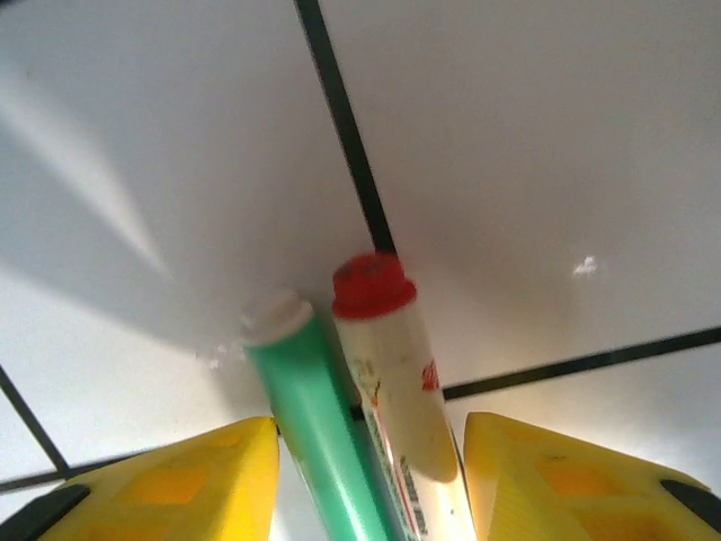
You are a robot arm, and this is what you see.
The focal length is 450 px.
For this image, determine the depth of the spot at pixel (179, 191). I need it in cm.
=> Maybe 8.7 cm.
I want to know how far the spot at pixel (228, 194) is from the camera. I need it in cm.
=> 8.6 cm from the camera.
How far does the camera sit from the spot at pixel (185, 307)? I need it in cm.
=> It's roughly 9.6 cm from the lens.
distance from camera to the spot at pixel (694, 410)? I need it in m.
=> Estimated at 0.094 m.
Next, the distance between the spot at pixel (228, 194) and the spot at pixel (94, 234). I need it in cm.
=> The distance is about 3.1 cm.
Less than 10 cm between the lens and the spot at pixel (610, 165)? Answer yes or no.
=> Yes.
